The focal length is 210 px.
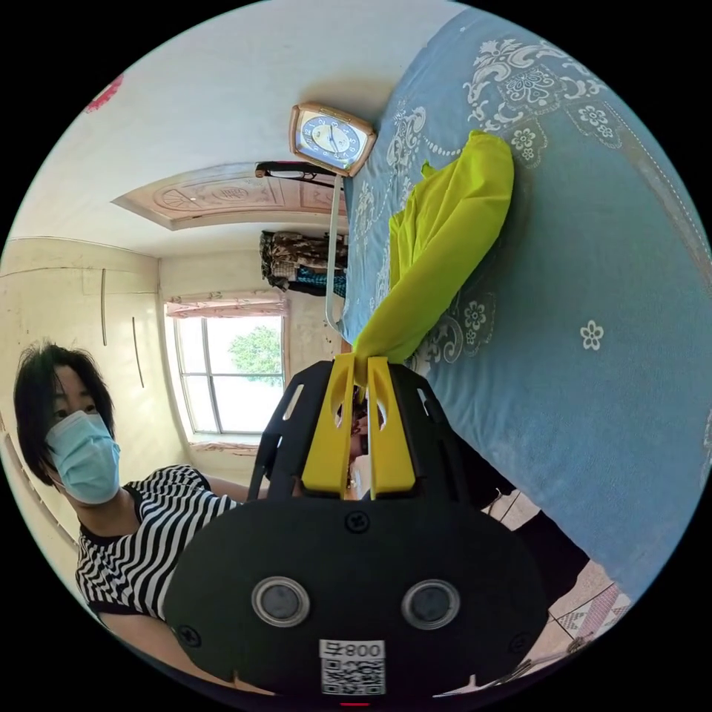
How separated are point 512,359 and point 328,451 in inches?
7.70

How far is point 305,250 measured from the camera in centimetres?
179.9

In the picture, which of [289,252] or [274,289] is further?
[274,289]

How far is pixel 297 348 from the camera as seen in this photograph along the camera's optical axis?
2.958 m

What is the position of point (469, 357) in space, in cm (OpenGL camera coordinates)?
(13.7, 0.6, -23.4)

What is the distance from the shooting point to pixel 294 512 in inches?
1.79

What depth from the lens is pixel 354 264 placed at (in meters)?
0.778

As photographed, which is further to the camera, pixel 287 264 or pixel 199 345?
pixel 199 345

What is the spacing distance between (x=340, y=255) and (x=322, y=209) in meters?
0.487

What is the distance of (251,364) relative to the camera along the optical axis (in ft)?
9.961

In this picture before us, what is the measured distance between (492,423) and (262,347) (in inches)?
127.27

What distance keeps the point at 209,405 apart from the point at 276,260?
2.856 metres

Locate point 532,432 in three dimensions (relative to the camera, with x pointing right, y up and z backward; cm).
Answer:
(15.7, -6.3, -14.1)

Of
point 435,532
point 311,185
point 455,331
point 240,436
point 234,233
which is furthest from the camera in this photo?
point 240,436

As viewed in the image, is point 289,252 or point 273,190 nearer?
point 273,190

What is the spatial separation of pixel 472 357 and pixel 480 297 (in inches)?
2.83

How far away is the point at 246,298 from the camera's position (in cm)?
247.4

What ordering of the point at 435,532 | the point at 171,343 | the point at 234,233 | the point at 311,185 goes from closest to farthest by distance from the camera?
the point at 435,532
the point at 311,185
the point at 234,233
the point at 171,343

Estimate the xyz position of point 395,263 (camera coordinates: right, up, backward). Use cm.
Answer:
(7.6, 19.6, -38.3)

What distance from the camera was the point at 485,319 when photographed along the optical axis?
8.16 inches

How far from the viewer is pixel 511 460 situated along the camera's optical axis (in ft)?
0.517

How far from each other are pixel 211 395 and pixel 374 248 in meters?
3.676

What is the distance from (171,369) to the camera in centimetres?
260.4
